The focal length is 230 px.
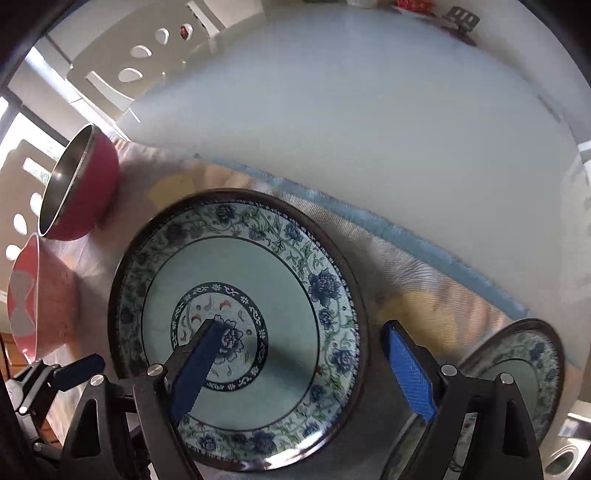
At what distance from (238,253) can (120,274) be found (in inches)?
3.38

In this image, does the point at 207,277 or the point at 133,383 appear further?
the point at 207,277

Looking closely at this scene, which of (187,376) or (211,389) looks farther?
(211,389)

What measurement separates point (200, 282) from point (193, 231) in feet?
0.10

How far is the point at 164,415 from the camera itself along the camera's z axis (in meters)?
0.04

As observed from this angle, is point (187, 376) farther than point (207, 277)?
No

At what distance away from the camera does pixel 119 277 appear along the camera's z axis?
11.9cm

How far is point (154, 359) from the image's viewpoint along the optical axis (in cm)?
11.3

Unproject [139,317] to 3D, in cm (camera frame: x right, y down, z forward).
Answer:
(-10.3, 4.1, 12.2)

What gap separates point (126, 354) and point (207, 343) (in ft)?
0.27

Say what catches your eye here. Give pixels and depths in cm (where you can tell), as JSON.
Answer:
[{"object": "pale counter", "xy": [369, 111]}, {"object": "large blue-and-white floral ceramic plate", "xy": [236, 329], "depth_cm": 11.4}]

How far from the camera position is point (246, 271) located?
0.12 meters

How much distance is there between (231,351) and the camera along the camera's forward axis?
0.366 feet

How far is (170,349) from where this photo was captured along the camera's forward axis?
4.50 inches

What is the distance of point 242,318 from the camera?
0.12m

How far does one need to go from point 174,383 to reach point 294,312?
6.8 centimetres

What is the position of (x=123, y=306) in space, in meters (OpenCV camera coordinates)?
(-0.116, 0.035, 0.119)

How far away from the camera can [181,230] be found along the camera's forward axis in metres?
0.13
